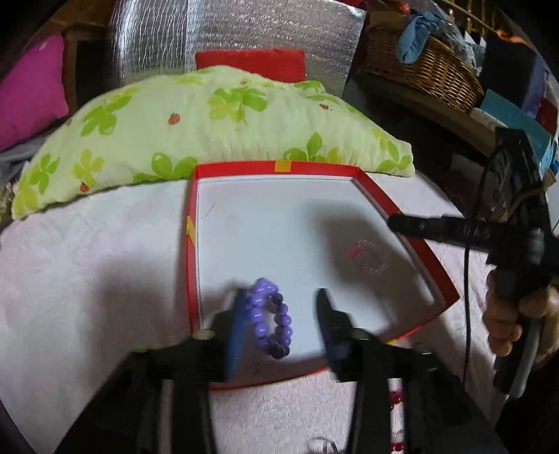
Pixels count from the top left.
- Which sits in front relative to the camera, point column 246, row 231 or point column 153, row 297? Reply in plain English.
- point column 153, row 297
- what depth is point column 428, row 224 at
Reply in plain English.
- The depth is 14.6 centimeters.
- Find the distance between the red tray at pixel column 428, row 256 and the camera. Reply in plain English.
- It's about 22.1 centimeters away.
